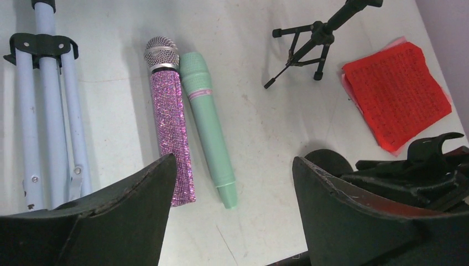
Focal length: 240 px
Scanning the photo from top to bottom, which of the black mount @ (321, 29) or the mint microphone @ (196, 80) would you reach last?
the mint microphone
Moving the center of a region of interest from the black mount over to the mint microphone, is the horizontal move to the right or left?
left
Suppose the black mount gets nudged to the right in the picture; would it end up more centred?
no
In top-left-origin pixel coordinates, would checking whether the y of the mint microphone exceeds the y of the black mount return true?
yes
